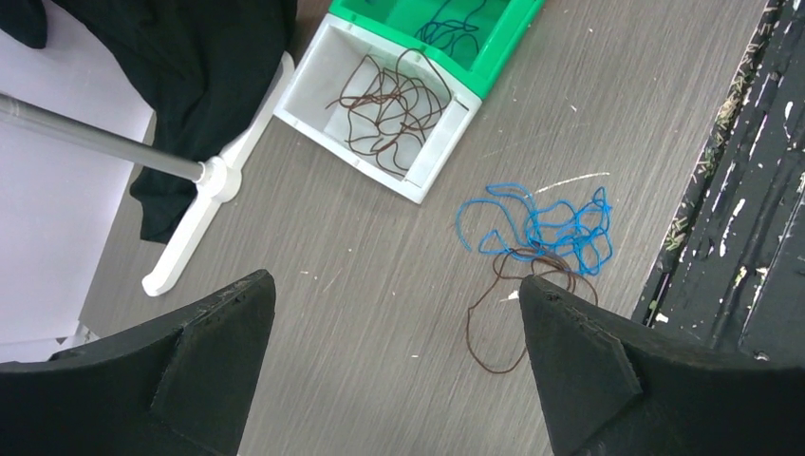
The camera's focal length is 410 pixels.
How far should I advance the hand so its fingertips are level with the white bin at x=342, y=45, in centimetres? 35.7 cm
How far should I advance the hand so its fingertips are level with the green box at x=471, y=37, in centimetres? 35.9 cm
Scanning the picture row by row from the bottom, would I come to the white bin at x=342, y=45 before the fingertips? no
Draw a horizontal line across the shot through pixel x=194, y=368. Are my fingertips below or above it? above
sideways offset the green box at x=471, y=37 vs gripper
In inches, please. 3.0 in right
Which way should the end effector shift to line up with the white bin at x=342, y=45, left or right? left
